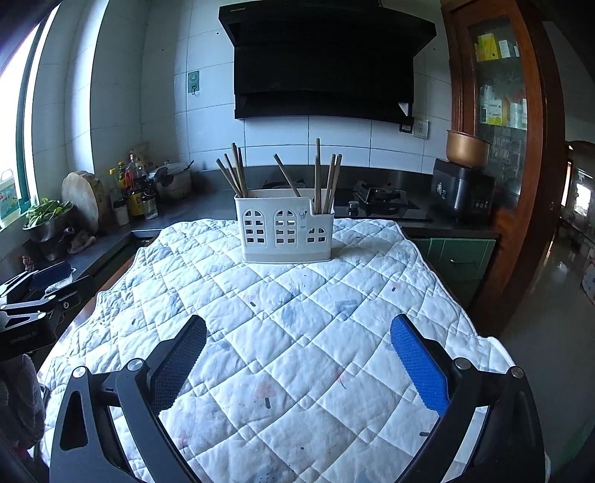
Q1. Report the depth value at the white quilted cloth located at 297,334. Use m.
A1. 0.315

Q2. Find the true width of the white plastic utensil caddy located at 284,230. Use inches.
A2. 7.4

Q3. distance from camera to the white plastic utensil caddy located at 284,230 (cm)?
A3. 44.7

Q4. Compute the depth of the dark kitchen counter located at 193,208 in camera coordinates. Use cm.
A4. 90.8

